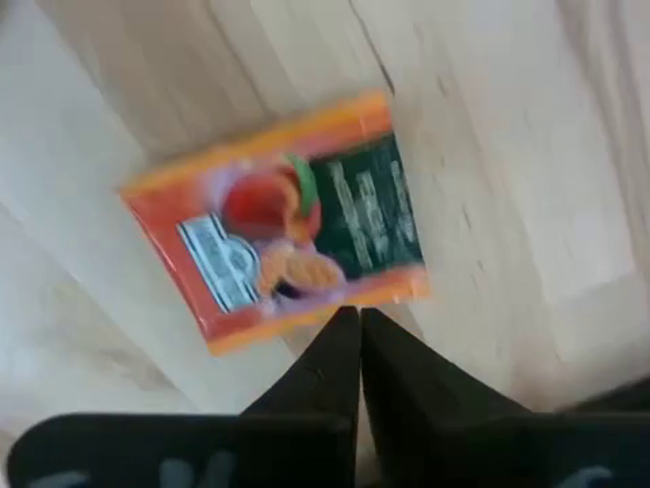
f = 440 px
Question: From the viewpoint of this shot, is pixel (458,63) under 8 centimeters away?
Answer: Nope

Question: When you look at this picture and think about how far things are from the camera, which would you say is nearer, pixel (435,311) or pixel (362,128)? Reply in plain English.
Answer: Looks like pixel (362,128).

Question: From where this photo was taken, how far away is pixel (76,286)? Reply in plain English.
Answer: Somewhere near 13.5 centimeters.

